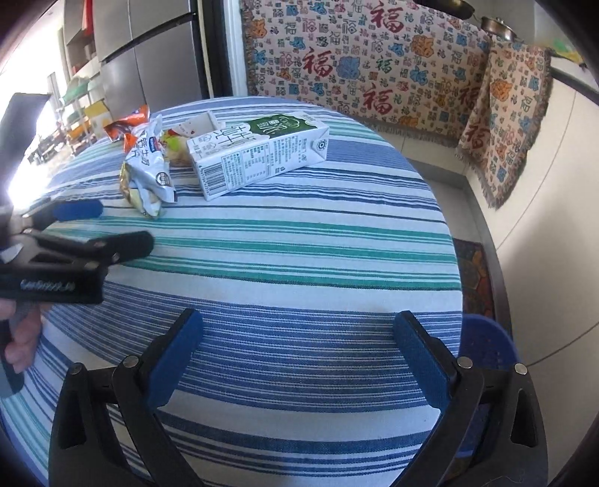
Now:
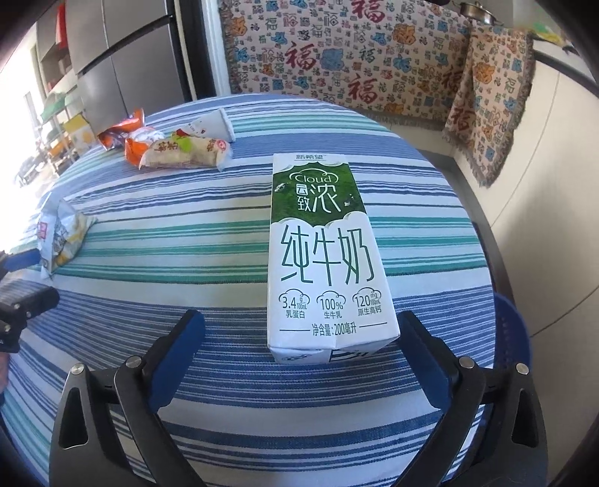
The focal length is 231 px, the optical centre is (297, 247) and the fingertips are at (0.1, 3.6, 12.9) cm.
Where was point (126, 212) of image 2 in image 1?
[117, 202]
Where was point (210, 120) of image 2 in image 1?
[198, 122]
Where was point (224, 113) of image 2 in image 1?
[212, 115]
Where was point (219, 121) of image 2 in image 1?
[207, 123]
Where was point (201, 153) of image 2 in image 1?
[187, 152]
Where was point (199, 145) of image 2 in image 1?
[186, 144]
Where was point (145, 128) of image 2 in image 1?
[148, 124]
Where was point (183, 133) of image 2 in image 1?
[174, 133]
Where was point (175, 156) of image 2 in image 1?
[165, 153]
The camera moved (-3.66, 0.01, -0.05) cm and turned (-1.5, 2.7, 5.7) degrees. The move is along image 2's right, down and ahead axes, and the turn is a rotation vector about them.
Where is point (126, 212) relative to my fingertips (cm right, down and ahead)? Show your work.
Same point in image 1: (117, 202)
Lens distortion: too large to triangulate
Estimated depth ≈ 16.3 cm
Right of the camera ≈ -15.3 cm
Down from the camera ≈ -3.1 cm
From the fingertips = (right, down, depth) - fingertips = (-15.3, -3.1, 16.3) - (0.1, 3.6, 12.9) = (-15.4, -6.7, 3.4) cm
Between the fingers? no
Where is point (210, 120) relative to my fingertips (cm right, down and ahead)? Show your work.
Same point in image 1: (198, 122)
Lens distortion: too large to triangulate
Estimated depth ≈ 18.8 cm
Right of the camera ≈ -8.4 cm
Down from the camera ≈ -12.3 cm
From the fingertips = (right, down, depth) - fingertips = (-8.4, -12.3, 18.8) - (0.1, 3.6, 12.9) = (-8.5, -15.9, 5.9) cm
Between the fingers? no
